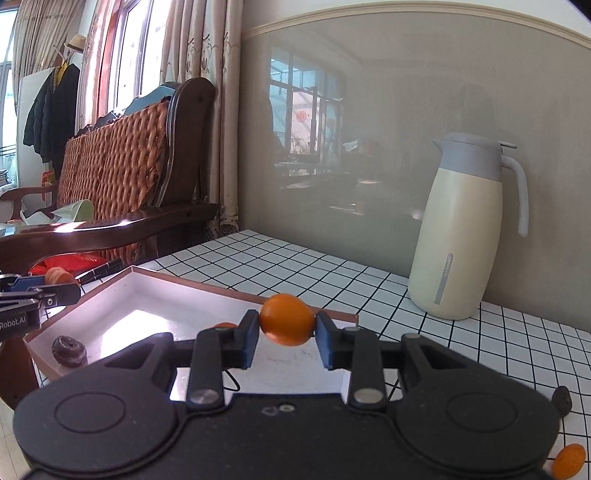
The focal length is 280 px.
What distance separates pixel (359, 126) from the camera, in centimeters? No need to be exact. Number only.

53

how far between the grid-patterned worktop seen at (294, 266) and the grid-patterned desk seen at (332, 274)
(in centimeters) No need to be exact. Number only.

7

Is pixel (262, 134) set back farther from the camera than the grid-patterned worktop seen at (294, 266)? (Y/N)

Y

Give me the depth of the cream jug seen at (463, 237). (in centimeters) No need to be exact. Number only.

34

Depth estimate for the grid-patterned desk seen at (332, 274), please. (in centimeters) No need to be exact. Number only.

51

